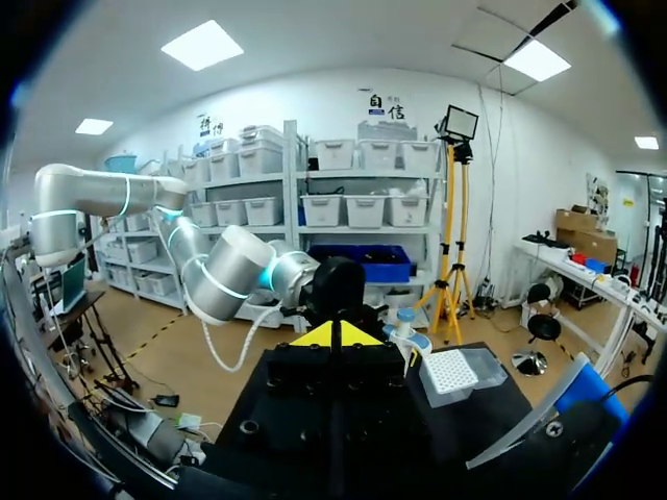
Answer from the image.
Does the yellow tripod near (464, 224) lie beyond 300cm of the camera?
No.
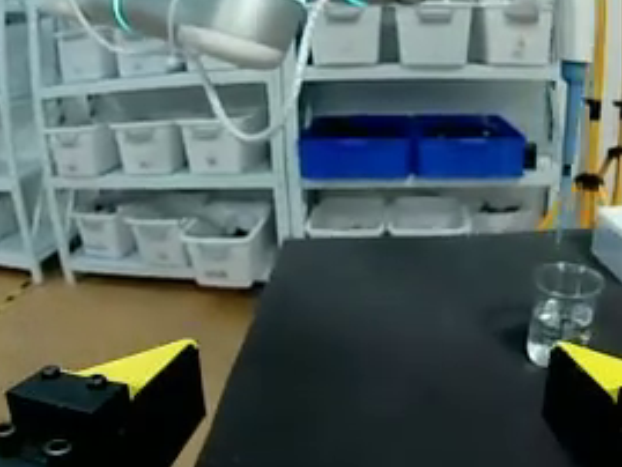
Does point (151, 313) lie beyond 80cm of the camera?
Yes.
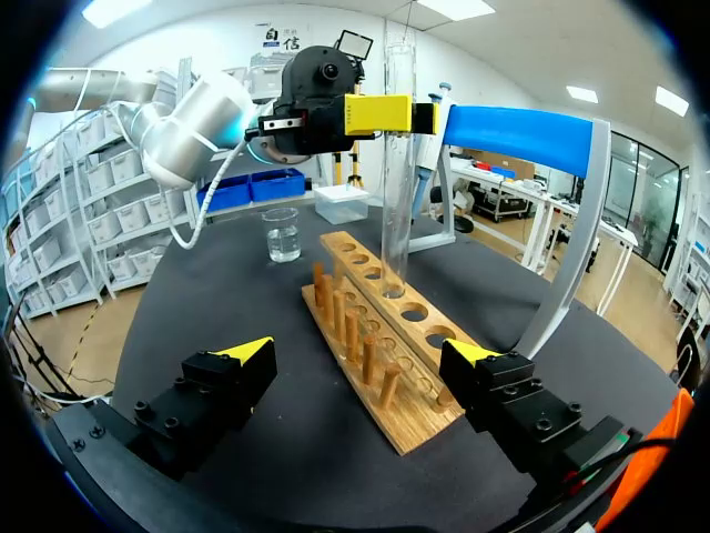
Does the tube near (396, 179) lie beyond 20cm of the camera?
No.
